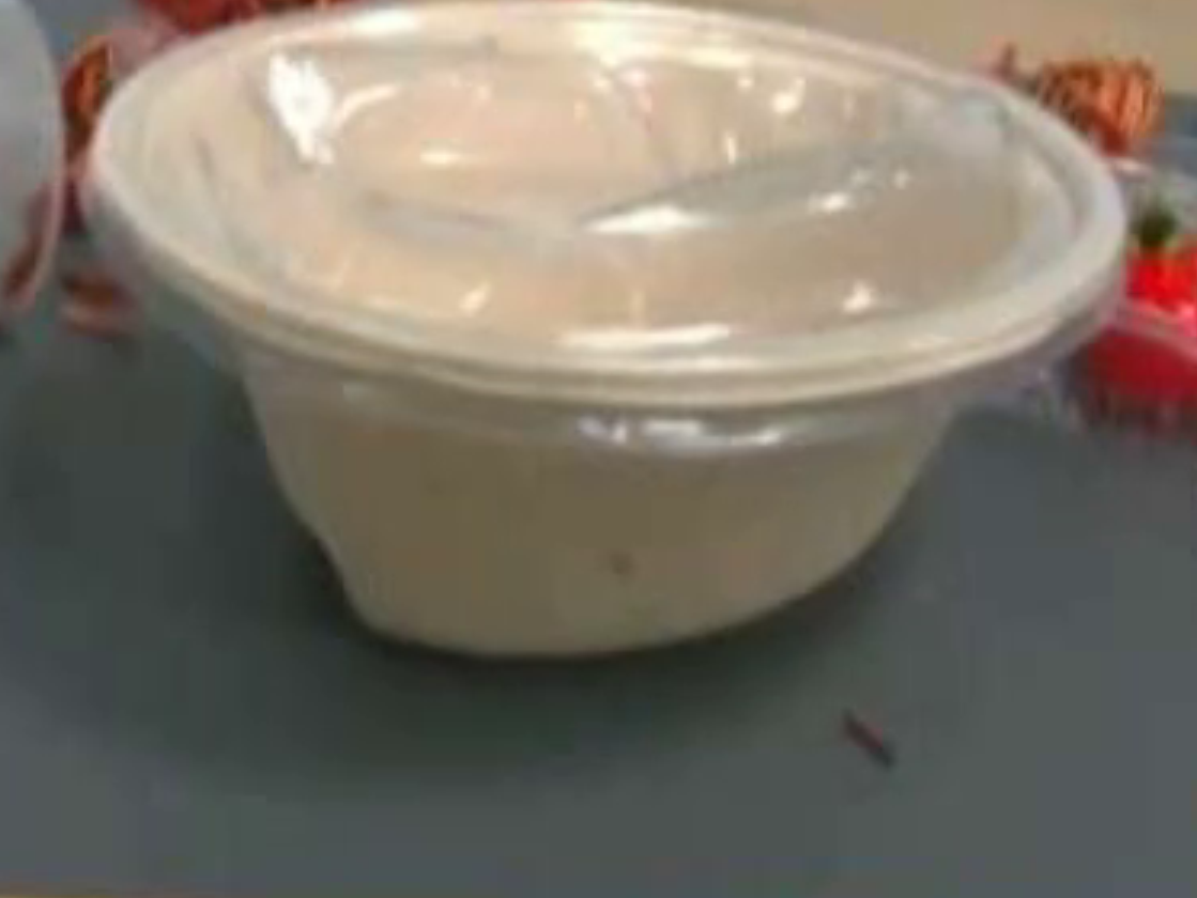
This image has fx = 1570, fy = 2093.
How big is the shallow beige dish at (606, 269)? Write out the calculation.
Actual span: about 13.2 cm
Edge pixels: (606, 4), (606, 649)
Span in the image = 649 - 4 = 645 px
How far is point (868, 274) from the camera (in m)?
0.32
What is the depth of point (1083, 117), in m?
0.50
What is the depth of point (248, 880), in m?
0.25
